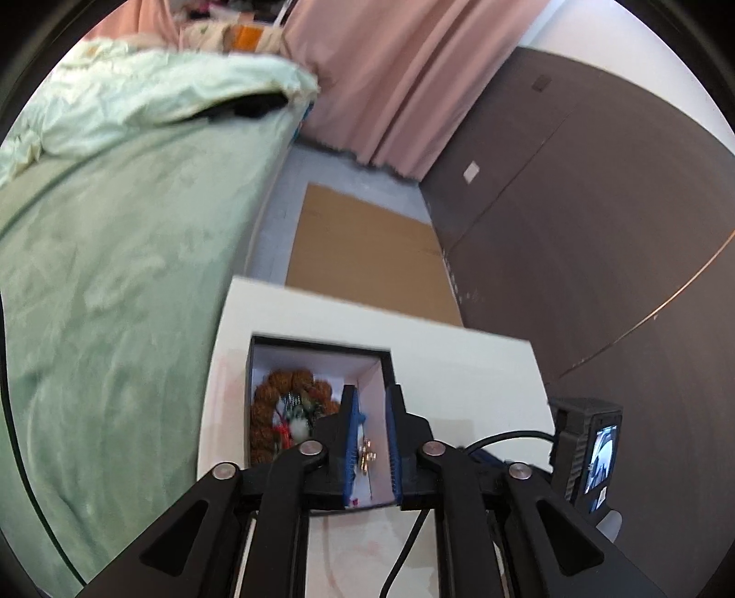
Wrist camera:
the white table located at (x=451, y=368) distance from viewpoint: 31.4 cm.
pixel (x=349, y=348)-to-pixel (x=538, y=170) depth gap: 59.1 cm.
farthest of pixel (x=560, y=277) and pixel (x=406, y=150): Pixel (x=406, y=150).
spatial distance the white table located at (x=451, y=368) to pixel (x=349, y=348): 15.7 cm.
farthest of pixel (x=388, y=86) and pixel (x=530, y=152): Pixel (x=388, y=86).
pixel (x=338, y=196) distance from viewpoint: 120.6 cm.
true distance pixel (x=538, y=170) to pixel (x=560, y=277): 43.5 cm.
